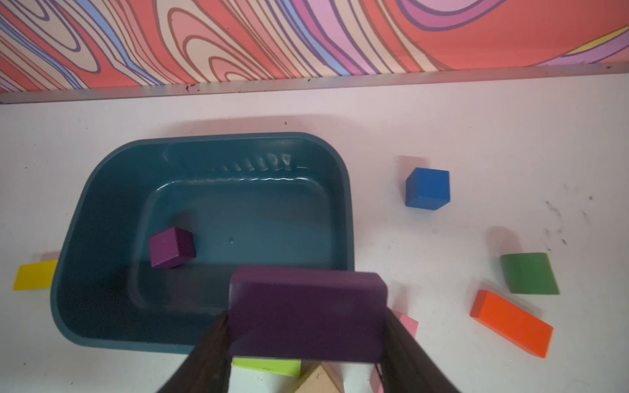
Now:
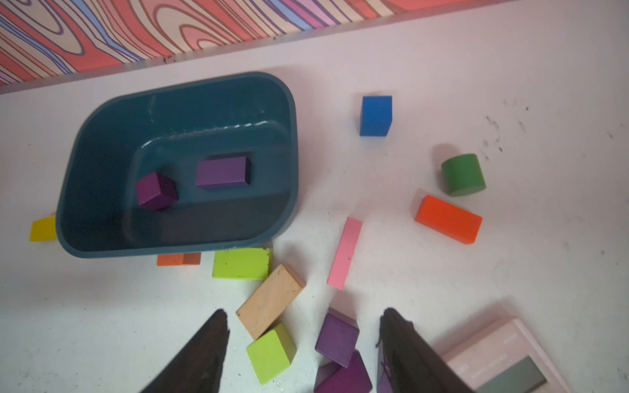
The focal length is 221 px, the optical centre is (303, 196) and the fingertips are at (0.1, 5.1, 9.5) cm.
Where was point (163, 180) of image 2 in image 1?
[181, 236]
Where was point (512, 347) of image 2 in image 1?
out of view
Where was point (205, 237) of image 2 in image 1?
[225, 310]
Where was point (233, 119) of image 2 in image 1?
[265, 172]
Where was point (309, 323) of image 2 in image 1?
out of view
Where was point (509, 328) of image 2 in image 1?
out of view
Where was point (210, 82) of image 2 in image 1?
[247, 137]
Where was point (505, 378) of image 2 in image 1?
out of view
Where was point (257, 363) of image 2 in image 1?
out of view
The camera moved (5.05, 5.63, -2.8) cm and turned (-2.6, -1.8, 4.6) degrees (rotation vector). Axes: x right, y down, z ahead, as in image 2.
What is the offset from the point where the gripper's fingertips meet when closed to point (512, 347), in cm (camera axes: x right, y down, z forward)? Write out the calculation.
In image 1: out of view, so can't triangulate
Estimated depth ≈ 17.3 cm
Right of the camera ≈ 16.4 cm
Down from the camera ≈ 11.1 cm
Offset = (right, down, depth) − fingertips = (16.4, 11.1, 17.3) − (0.1, 5.1, 9.5) = (16.3, 6.0, 7.8) cm
If I closed now, would that point be between the fingertips? no
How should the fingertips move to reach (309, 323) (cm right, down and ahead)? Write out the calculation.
In image 1: out of view, so can't triangulate
Estimated depth ≈ 21.8 cm
Right of the camera ≈ 0.5 cm
Down from the camera ≈ 11.8 cm
Offset = (right, down, depth) − fingertips = (0.5, 11.8, 21.8) − (0.1, 5.1, 9.5) = (0.4, 6.7, 12.3) cm
If I closed now, would that point be between the fingertips? no
